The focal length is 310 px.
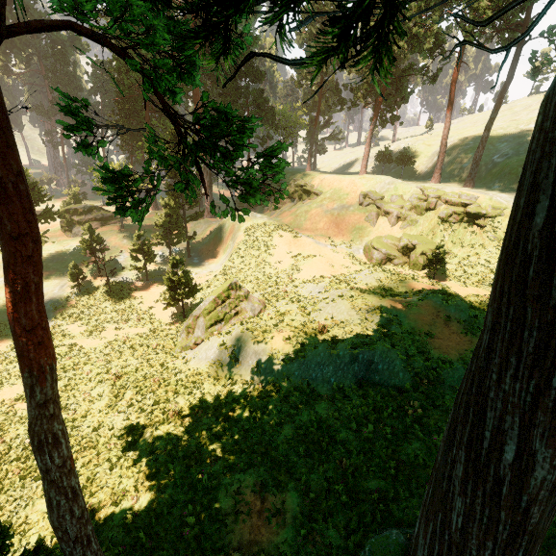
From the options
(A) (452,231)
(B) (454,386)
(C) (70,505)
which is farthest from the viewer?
(A) (452,231)

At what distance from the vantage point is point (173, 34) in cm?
515

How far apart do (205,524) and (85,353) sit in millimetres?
18226

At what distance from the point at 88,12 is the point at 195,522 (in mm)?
12339

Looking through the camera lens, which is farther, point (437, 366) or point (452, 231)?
point (452, 231)

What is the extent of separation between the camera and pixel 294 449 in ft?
39.8

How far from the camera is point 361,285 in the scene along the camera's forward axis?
2342 cm

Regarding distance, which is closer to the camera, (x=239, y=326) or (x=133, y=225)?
(x=239, y=326)

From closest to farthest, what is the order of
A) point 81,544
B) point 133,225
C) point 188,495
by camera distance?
1. point 81,544
2. point 188,495
3. point 133,225

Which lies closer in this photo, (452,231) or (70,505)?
(70,505)

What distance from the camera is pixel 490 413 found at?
4732 mm

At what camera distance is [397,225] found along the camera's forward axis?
37.5 metres

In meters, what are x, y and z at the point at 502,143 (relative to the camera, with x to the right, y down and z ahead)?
(33.80, -20.31, 46.77)

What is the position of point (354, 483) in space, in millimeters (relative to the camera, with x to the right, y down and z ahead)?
(2466, 6650, 10353)

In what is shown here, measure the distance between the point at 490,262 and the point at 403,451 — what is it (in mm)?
26196

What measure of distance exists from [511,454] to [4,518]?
51.7 ft

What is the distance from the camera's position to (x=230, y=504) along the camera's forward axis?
398 inches

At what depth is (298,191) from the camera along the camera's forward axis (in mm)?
46863

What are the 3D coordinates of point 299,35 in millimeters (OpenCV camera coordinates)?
(3387, -38490, 47389)

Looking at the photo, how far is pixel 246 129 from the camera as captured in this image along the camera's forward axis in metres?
6.20

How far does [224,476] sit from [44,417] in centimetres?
694

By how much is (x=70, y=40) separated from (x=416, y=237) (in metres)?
87.6

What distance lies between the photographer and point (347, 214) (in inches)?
1582
